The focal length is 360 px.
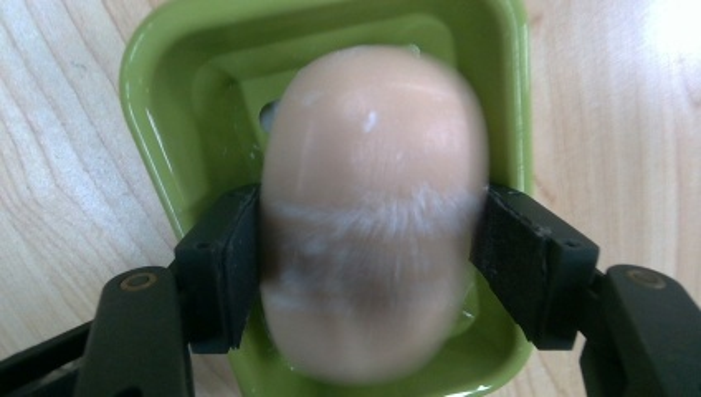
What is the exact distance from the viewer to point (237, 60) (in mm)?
97

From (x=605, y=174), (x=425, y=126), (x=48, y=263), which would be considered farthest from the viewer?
(x=605, y=174)

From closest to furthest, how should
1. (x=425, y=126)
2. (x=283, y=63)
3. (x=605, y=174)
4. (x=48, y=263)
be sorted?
(x=425, y=126)
(x=283, y=63)
(x=48, y=263)
(x=605, y=174)

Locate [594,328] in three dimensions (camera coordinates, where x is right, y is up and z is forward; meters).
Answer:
(0.047, -0.025, 0.069)

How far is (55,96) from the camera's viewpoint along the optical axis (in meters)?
0.104

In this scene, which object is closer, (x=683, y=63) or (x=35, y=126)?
(x=35, y=126)

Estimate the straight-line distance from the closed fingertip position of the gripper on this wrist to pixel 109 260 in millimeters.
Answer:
93

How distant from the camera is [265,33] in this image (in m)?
0.084

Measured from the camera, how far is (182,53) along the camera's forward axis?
7.8 cm

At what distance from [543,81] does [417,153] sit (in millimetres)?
85

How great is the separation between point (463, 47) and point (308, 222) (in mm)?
50

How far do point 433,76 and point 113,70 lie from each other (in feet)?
0.305

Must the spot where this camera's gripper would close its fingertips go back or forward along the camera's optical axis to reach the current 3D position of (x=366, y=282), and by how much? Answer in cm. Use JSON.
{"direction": "back", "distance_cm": 3.7}

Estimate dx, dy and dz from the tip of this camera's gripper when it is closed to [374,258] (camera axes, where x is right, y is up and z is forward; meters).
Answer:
(-0.004, -0.006, -0.038)

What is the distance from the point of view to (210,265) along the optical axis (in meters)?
0.064

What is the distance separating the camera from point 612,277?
66 millimetres

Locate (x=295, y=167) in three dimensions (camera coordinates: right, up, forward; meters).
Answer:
(-0.011, 0.006, 0.072)

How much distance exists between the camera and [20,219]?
11.4 centimetres

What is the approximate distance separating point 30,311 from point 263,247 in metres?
0.104

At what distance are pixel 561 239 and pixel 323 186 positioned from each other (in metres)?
0.048

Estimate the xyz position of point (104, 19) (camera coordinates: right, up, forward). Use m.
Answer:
(-0.069, 0.050, 0.100)

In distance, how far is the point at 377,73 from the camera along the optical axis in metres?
0.071

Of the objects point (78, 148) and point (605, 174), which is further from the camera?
point (605, 174)

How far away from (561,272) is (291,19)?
7.6 centimetres

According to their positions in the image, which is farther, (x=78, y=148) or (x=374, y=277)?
(x=78, y=148)

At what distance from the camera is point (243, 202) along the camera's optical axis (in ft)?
0.264

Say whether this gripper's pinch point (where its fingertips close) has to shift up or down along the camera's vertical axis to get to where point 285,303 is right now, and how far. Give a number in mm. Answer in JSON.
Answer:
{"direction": "down", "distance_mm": 17}
